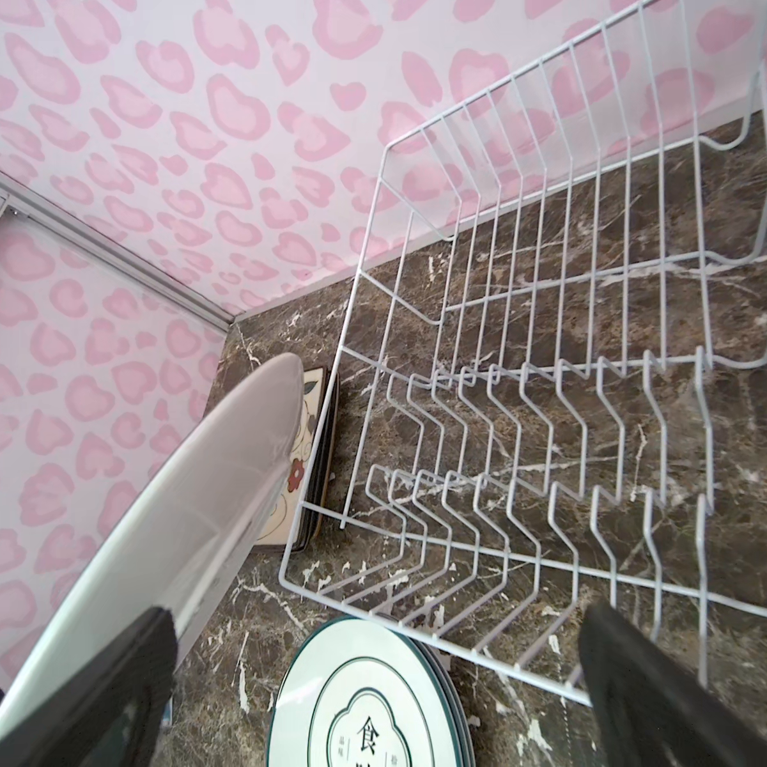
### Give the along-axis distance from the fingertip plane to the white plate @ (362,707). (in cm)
15.2 cm

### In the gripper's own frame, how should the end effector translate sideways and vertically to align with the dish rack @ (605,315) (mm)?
208 mm right / 31 mm down

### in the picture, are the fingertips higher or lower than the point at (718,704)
higher

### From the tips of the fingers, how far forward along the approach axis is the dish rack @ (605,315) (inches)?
11.8 in

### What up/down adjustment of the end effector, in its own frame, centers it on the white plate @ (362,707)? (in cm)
31.3 cm down

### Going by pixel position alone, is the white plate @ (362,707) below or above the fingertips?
below

